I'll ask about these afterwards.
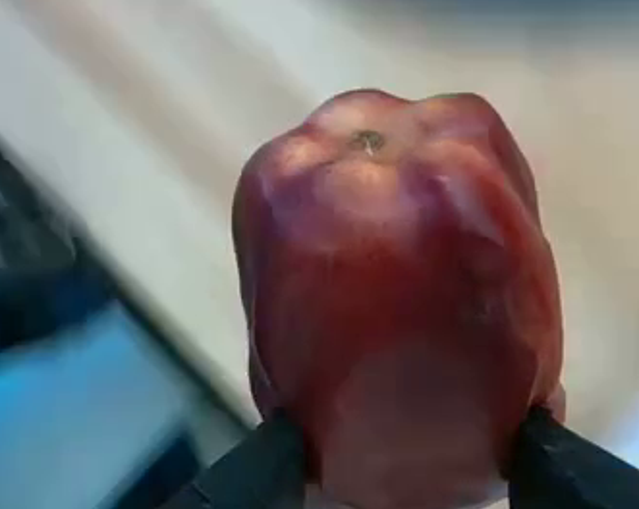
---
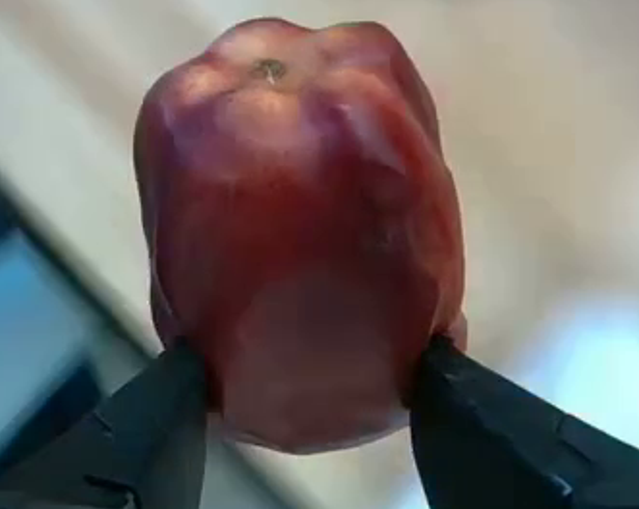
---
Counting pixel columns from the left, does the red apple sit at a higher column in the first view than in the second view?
yes
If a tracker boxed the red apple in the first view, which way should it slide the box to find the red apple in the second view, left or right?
left
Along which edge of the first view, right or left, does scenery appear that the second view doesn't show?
left
